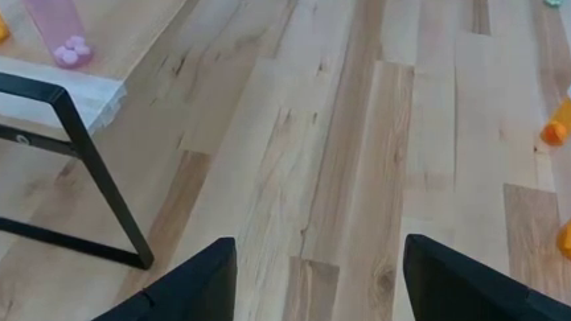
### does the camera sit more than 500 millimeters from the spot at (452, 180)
No

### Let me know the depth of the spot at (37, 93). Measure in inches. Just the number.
7.9

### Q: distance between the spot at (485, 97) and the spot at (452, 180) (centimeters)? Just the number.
12.8

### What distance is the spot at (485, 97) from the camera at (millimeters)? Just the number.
463

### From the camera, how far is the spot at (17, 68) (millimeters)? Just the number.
250

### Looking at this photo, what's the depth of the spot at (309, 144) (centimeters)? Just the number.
41.5

